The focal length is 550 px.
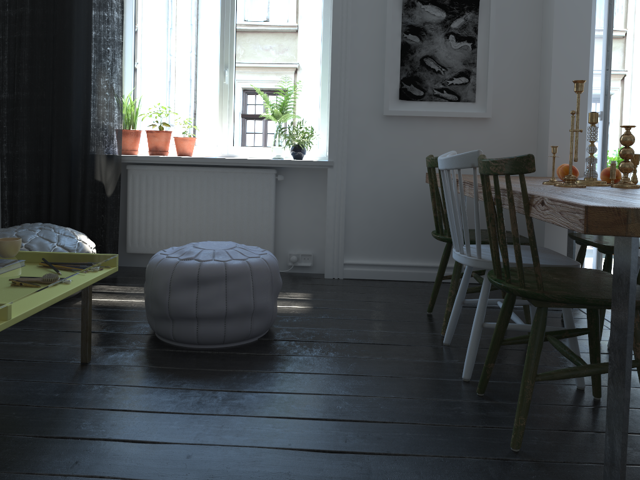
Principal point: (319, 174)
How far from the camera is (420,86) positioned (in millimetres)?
3562

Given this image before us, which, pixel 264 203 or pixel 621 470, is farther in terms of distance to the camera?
pixel 264 203

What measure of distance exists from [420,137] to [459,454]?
231cm

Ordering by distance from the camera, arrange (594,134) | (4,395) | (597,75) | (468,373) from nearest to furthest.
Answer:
1. (4,395)
2. (468,373)
3. (594,134)
4. (597,75)

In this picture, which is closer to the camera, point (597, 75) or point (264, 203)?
point (264, 203)

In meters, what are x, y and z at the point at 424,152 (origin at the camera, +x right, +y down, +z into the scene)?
(0.68, -0.14, 3.58)

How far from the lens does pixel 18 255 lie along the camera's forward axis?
7.92m

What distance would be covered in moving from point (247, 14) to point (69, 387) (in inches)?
116

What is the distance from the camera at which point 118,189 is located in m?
3.55

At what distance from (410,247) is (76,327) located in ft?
6.70

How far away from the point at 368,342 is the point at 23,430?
1.33m

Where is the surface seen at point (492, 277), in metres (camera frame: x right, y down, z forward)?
(0.54, 0.32, 1.72)

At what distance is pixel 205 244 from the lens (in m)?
2.50

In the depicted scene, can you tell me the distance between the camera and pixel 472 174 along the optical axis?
357 centimetres

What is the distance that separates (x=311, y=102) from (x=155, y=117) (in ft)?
3.68

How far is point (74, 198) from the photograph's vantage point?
3.51 metres

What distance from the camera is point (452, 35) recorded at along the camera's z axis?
11.6 feet

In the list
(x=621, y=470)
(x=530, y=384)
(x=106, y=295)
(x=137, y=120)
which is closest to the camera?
(x=621, y=470)

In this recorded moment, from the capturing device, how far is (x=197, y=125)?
412cm

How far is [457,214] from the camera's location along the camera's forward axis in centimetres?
211

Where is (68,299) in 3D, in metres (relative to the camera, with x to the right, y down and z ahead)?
(-1.34, 0.67, 2.93)

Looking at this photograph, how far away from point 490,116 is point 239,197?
1.71 meters

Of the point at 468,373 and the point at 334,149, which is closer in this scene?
the point at 468,373
